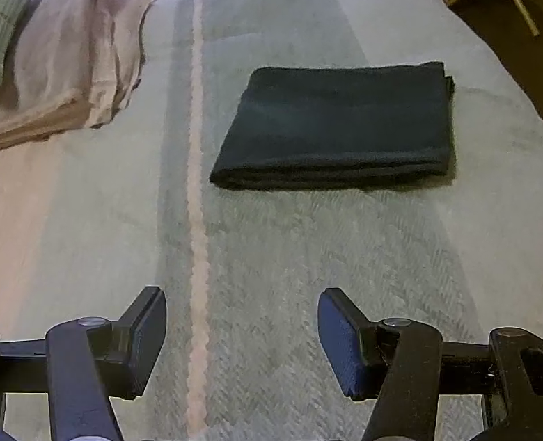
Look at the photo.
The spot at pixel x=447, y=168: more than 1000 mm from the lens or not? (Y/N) N
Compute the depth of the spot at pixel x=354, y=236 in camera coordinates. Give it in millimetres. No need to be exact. 668 mm
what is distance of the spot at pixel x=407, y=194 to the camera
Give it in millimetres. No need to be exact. 688 mm
